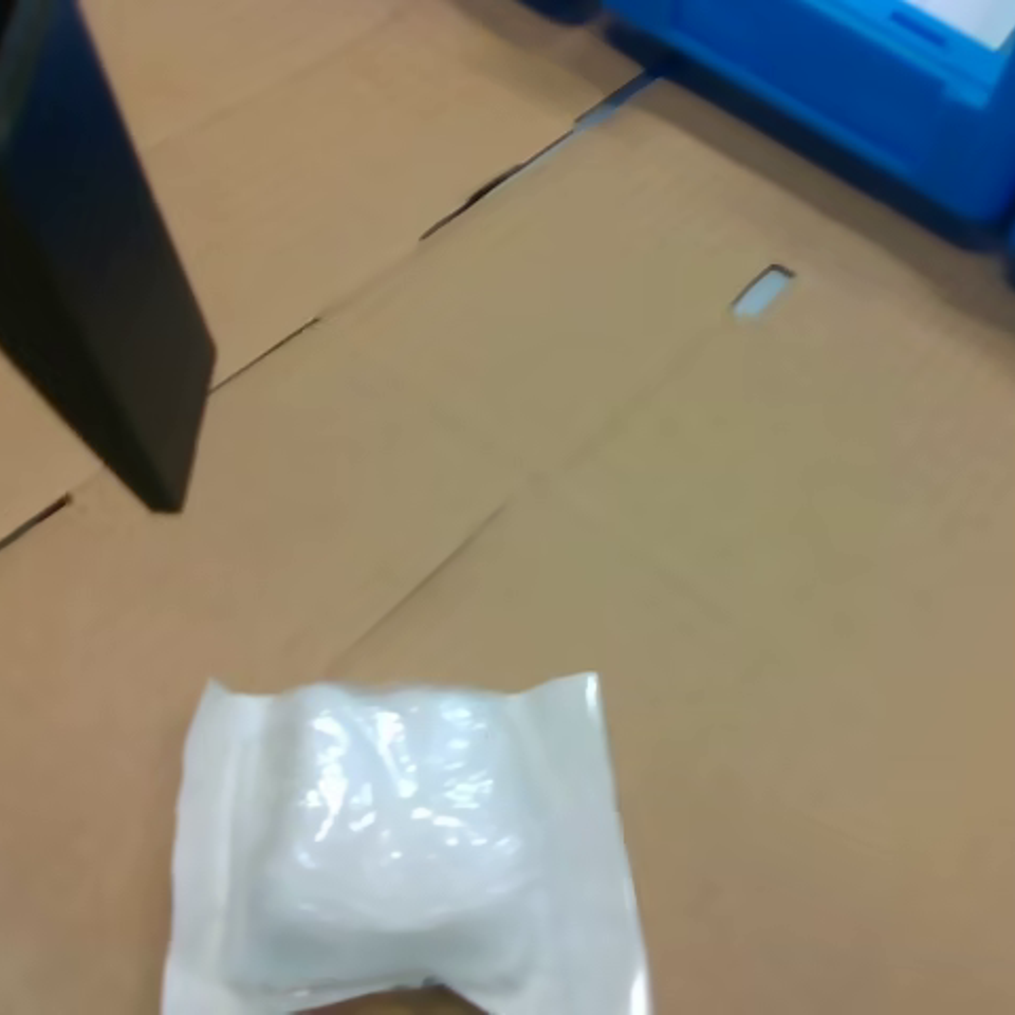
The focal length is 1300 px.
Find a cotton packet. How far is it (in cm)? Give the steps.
Position in the image: (379, 836)
Opposite edges: (176, 844), (622, 844)
Size in the image = 622 - 176 = 446 px
Actual size ≈ 8.2 cm
Distance from the camera = focal length × actual size / size in the image = 1300 × 8.2 / 446 = 23.9 cm
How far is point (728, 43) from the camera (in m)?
0.417
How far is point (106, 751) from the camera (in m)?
0.258
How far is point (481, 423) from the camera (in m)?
0.332
